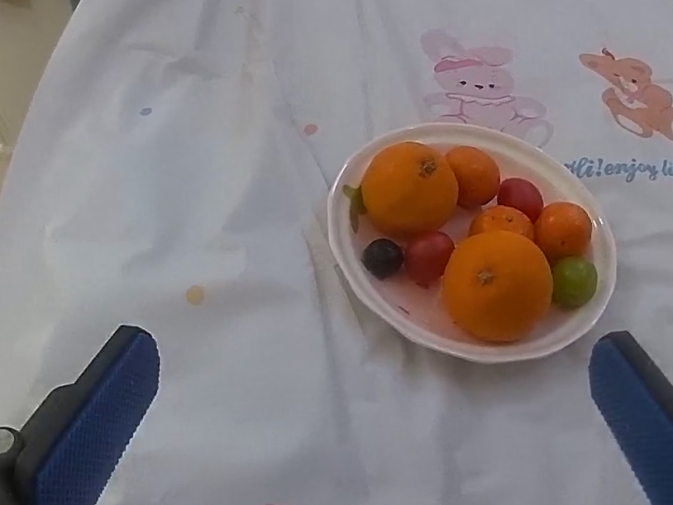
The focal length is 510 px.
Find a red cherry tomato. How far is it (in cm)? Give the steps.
Pixel: (427, 251)
Edges: (413, 280), (437, 231)
Apparent span = √((437 − 413)² + (280 − 231)²) = 55 px
Physical span ≈ 3.4 cm
Depth = focal length × physical span / apparent span = 510 × 3.4 / 55 = 31.5 cm
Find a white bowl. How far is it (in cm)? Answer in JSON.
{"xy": [412, 307], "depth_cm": 29.9}
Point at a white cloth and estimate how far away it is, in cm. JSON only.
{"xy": [330, 497], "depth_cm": 21.0}
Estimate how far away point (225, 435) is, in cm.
22.1
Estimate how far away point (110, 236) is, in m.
0.29
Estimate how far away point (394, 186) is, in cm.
31.3
